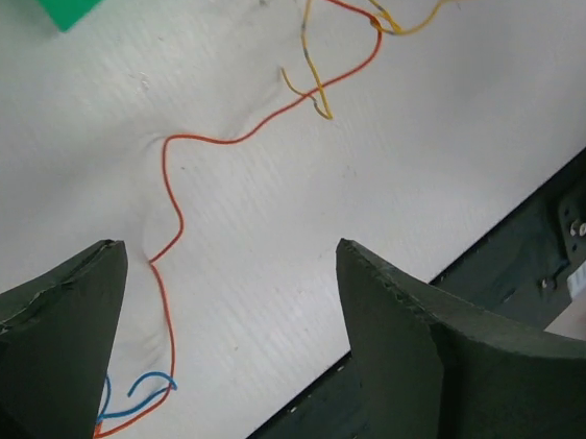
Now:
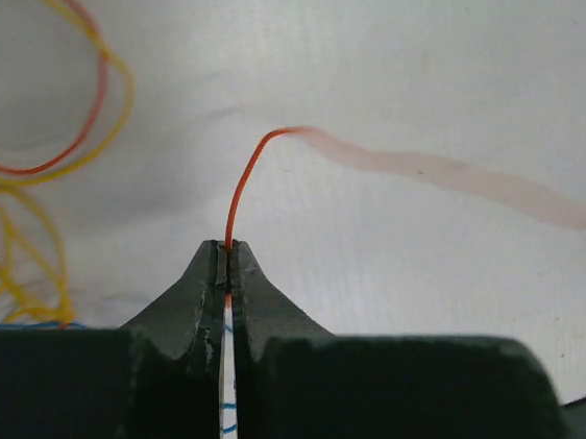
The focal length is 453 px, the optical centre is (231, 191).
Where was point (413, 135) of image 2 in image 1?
[159, 138]
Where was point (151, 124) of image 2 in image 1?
out of view
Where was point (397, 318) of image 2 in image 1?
[220, 283]
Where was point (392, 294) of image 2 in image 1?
[205, 266]
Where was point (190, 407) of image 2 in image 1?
on the gripper
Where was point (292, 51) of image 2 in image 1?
[27, 109]
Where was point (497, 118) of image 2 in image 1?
[222, 104]
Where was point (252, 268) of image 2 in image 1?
on the gripper
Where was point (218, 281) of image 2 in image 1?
on the gripper
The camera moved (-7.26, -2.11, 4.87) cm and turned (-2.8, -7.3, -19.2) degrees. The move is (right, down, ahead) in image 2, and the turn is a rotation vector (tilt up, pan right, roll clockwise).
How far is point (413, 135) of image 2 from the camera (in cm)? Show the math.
Match in image 1: (159, 138)
Lens distortion: small
Corrected for the turn = (159, 138) rotated by (2.8, 7.3, 19.2) degrees = (241, 105)
Parallax in x = 241 - 413 = -172 px
Pixels from centre = 241 - 231 = 10 px
Depth = (focal length * move right - pixels from centre * move ahead) / parallax = (453 * (-7.26) - 10 * 4.87) / (-172) = (-3288.78 - 48.7) / (-172) = -3337.48 / (-172) = 19.4 cm
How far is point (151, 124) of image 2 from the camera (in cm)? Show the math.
Match in image 1: out of view, so can't triangulate
Depth by eye ~ 17.3 cm
